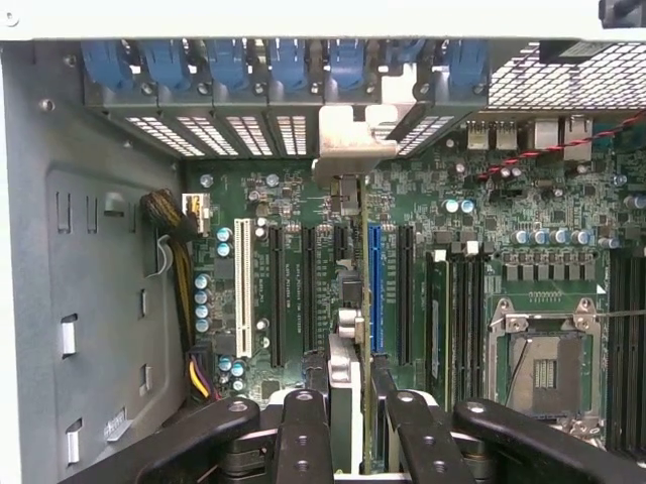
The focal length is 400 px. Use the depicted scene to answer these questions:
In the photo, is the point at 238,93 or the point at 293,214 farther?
the point at 293,214

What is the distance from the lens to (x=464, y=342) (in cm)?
25.8

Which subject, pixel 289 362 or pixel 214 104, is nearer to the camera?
pixel 214 104

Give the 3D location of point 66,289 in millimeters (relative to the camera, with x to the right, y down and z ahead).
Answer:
(-88, 15, 136)

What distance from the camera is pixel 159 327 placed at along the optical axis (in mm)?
220

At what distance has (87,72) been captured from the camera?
0.141 metres

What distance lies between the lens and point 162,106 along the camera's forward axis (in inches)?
5.71

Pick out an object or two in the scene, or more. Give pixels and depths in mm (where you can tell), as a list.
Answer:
- open CPU socket [545, 364]: 262 mm
- gpu [345, 348]
- motherboard [304, 202]: 255 mm

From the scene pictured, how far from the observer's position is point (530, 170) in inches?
10.14

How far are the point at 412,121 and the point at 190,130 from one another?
99 mm

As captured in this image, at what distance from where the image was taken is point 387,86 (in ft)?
0.483

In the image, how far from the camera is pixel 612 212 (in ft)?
0.857

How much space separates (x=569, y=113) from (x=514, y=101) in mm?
43

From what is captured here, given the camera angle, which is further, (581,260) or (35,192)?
(581,260)

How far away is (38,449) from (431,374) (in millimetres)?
210

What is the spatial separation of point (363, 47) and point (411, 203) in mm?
136

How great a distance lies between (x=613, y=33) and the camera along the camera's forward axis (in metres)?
0.109

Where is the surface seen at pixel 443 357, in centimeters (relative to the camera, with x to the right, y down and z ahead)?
(7.9, 7.2, 25.7)
